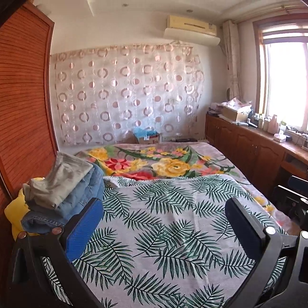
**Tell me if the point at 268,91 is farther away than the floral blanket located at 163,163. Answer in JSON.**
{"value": true}

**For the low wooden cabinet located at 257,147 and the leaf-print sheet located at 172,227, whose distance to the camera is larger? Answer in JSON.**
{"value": "low wooden cabinet"}

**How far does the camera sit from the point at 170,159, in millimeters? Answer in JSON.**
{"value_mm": 1269}

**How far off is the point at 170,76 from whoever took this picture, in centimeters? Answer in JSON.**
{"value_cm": 190.3}

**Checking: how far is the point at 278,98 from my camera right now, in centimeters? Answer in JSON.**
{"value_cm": 126.6}

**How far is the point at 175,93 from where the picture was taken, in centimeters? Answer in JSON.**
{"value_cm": 201.0}

